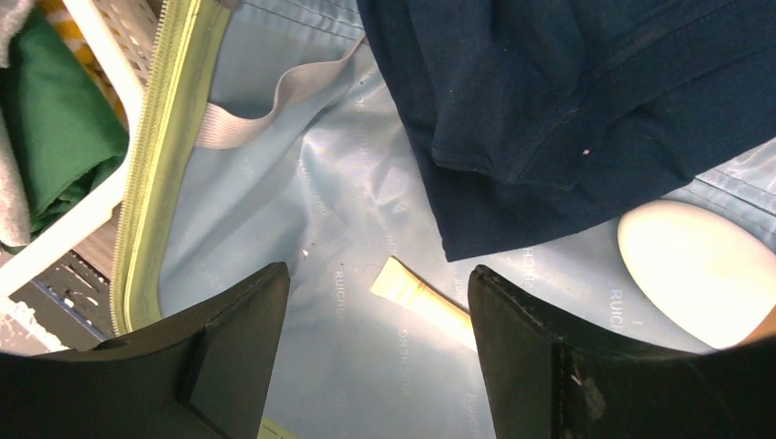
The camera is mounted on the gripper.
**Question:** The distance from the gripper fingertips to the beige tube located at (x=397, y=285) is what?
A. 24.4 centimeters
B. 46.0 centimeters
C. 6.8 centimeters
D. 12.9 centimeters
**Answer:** D

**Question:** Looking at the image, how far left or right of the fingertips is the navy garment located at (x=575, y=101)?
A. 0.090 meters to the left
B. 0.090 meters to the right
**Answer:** B

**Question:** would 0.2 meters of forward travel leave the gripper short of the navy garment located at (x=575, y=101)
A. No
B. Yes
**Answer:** A

